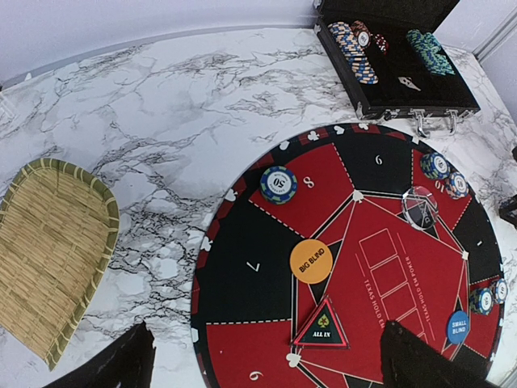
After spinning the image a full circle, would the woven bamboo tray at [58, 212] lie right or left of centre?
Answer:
Left
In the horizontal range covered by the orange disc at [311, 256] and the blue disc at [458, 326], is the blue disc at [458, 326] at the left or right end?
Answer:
Right
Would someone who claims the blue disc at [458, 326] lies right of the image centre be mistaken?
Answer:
No
